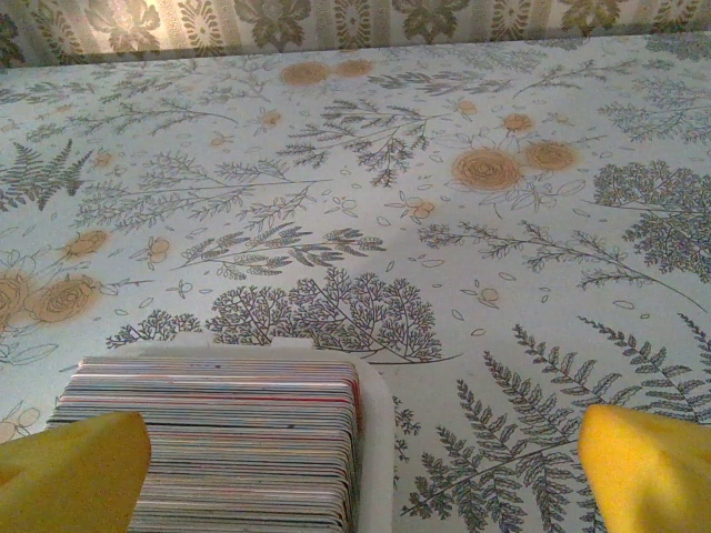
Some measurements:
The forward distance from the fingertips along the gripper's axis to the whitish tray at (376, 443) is 19 mm.
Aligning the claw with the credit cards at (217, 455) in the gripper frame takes 37 mm to the left and 18 mm down.
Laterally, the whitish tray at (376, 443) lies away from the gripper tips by 4 mm to the right.
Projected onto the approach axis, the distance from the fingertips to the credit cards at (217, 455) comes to 9 mm.
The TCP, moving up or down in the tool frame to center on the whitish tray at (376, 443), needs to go 24 mm down.
